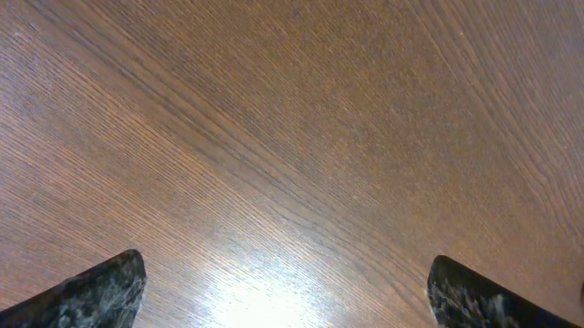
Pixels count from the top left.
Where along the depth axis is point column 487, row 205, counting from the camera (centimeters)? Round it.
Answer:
It's 28 cm away.
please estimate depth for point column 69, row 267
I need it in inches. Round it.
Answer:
That's 8 in.
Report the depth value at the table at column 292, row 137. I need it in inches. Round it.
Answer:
Roughly 8 in.
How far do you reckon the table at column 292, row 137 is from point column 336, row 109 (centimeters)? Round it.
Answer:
Approximately 4 cm.
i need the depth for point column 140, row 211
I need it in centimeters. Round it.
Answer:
It's 20 cm away.
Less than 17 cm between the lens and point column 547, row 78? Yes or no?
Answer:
no
